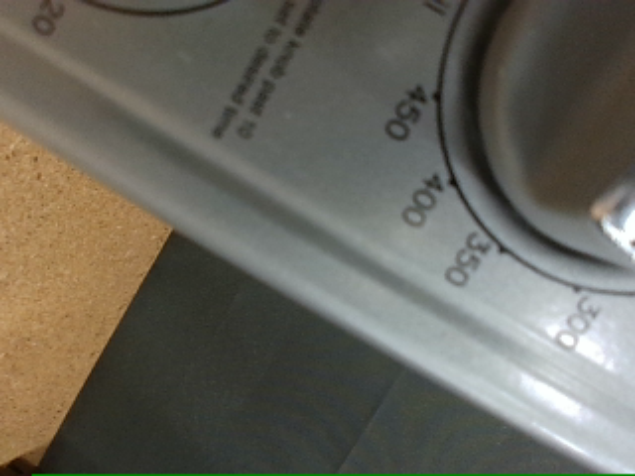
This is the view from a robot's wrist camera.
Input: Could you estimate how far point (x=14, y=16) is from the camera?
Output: Looks like 0.069m.
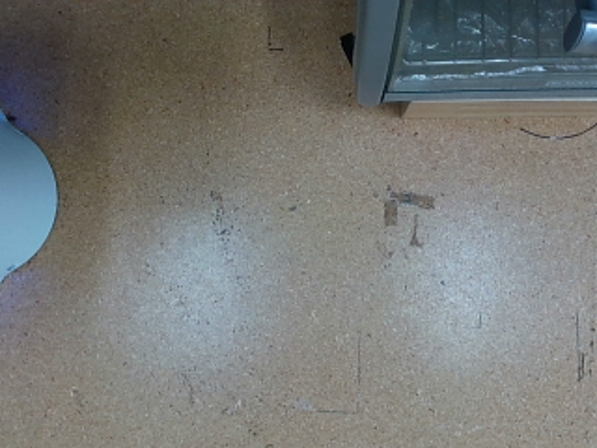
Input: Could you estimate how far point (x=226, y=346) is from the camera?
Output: Looks like 0.515m.
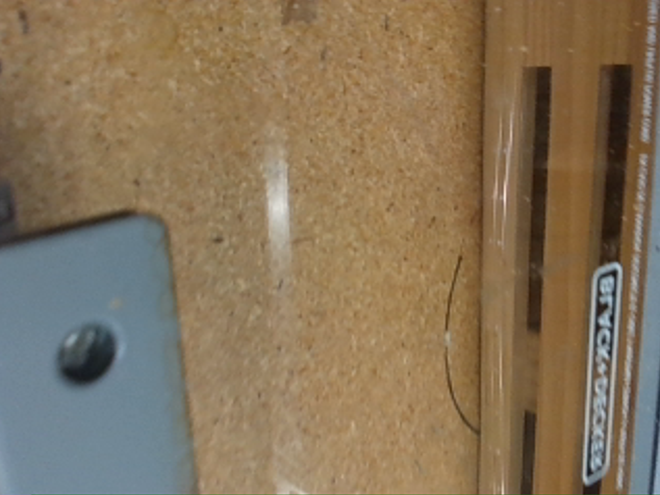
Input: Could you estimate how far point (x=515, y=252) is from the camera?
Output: Looks like 0.216m.
